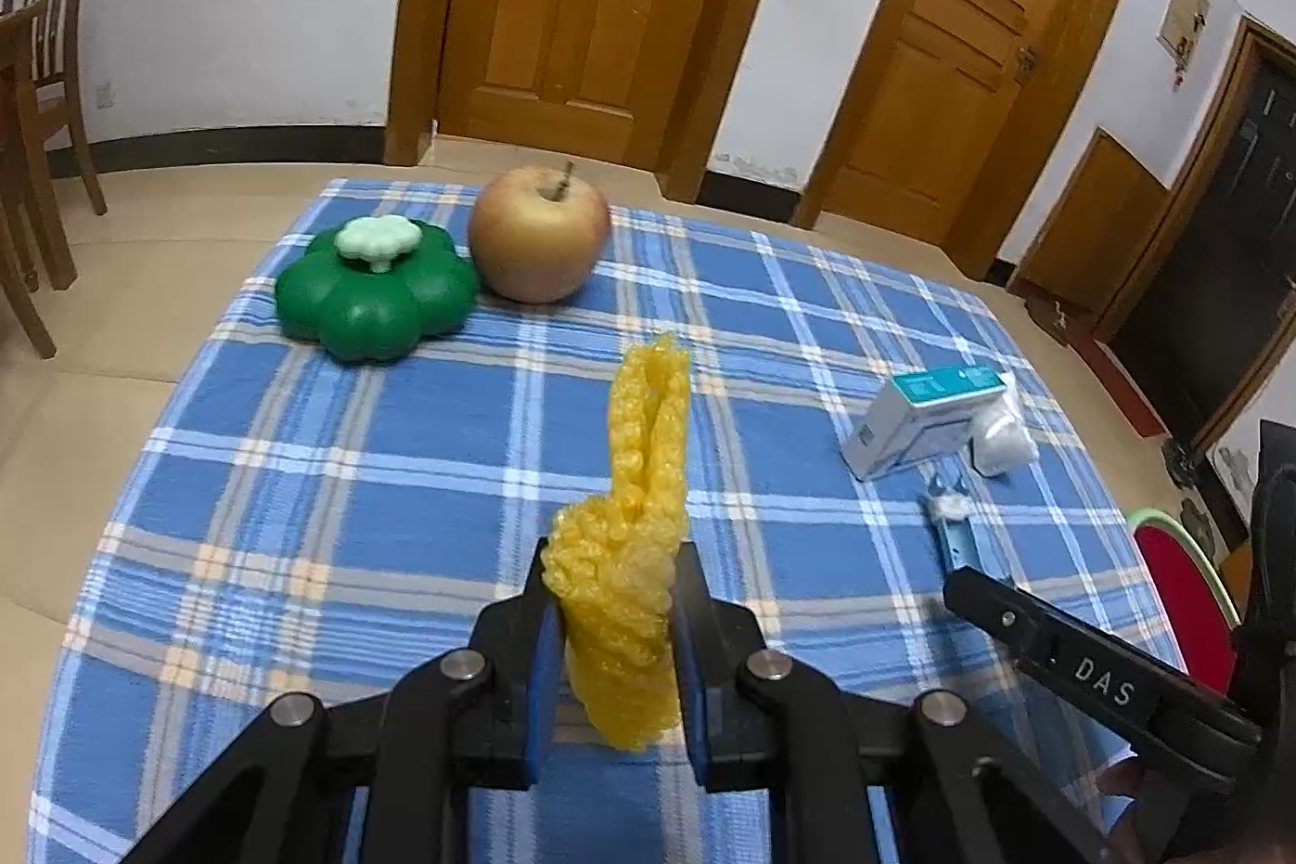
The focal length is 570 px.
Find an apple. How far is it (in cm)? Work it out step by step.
Position in the image: (540, 225)
Endpoints: (467, 234), (608, 234)
Size in the image = 608 - 467 = 141 px
Real size ≈ 6.6 cm
Depth = focal length · real size / size in the image = 570 · 6.6 / 141 = 26.7 cm
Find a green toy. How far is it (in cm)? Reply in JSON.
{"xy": [365, 314], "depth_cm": 21.4}
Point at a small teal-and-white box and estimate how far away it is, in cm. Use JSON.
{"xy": [921, 414], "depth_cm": 21.8}
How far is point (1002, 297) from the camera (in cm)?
202.6
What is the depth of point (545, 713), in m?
0.07
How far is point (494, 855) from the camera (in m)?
0.11
